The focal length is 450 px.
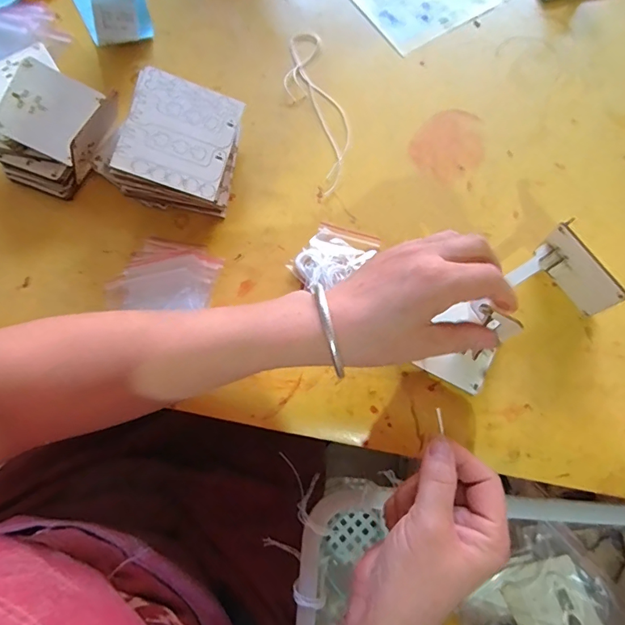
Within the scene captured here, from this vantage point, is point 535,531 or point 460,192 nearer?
point 460,192

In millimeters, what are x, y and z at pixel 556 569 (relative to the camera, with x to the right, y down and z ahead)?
(323, 340, 600)

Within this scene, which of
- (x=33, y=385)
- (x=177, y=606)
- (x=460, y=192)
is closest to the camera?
(x=33, y=385)

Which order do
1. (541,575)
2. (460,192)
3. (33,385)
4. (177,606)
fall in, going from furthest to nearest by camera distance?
(541,575) → (460,192) → (177,606) → (33,385)

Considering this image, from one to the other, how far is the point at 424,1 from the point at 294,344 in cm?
45.8

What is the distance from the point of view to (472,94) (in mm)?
476

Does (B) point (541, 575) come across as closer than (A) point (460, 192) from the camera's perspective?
No

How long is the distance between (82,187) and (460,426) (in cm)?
42.4

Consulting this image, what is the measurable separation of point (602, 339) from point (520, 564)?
15.86 inches

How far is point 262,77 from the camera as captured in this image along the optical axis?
0.48 meters

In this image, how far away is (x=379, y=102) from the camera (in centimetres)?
47.8

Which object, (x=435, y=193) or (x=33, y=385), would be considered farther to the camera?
(x=435, y=193)

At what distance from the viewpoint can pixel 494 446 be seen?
0.37 metres

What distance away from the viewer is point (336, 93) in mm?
483

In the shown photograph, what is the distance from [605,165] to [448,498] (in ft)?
1.20

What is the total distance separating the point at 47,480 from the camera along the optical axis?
19.45 inches

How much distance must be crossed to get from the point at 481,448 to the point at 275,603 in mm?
263

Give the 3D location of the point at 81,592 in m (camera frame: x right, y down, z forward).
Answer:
(-0.133, 0.161, 0.260)

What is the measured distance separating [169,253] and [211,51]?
24.1cm

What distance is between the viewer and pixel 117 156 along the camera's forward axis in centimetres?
38.4

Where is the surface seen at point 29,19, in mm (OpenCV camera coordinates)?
(-315, -326, 504)

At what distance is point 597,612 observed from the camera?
22.82 inches

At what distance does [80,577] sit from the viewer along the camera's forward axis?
0.28 metres
